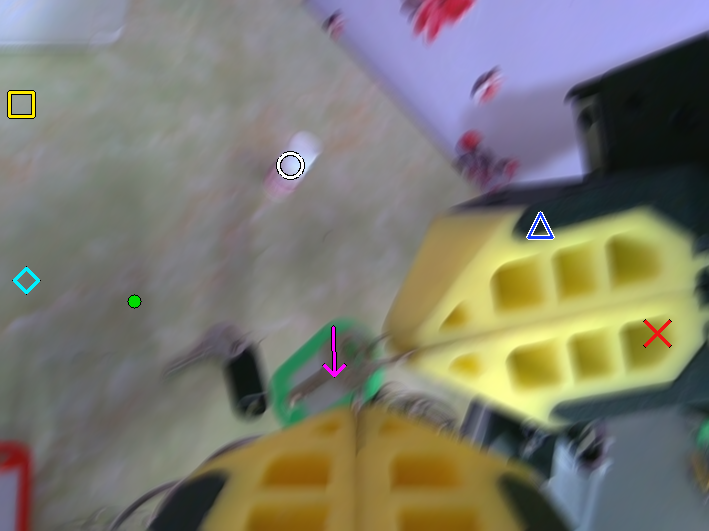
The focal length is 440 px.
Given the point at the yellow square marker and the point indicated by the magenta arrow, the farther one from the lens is the point at the yellow square marker.
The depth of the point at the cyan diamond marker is 0.231 metres.
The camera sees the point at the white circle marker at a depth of 0.361 metres.
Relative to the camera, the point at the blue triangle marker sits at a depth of 0.087 metres.
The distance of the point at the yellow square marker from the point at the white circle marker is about 0.186 metres.
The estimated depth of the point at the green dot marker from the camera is 0.259 metres.
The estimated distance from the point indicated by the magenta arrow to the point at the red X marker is 0.073 metres.
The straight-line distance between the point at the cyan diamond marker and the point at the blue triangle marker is 0.258 metres.
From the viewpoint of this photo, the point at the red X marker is 0.094 metres away.
